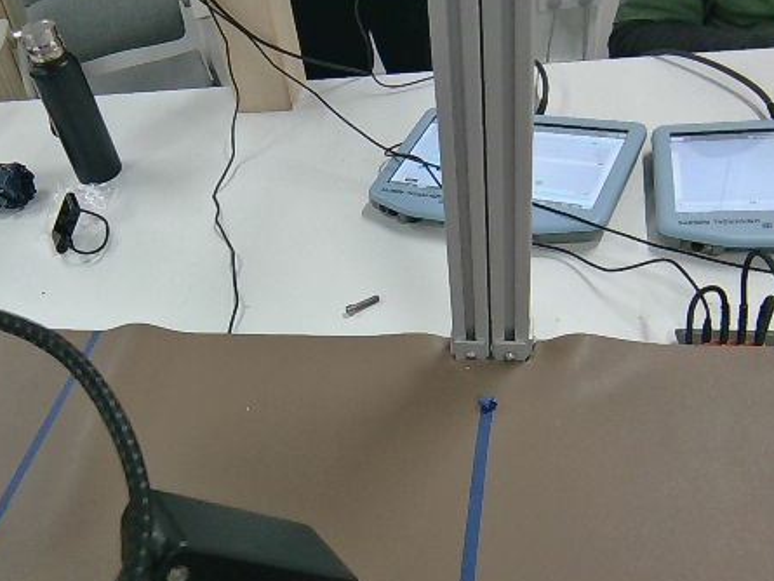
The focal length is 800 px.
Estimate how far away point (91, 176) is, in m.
1.22
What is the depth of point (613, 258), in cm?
90.5
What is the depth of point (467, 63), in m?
0.50
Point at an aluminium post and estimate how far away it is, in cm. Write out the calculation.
Pixel: (489, 173)
Edge pixels: (442, 171), (533, 171)
Span in the image = 533 - 442 = 91 px
Physical span ≈ 6.1 cm
Depth = focal length * physical span / span in the image = 800 * 6.1 / 91 = 53.6 cm
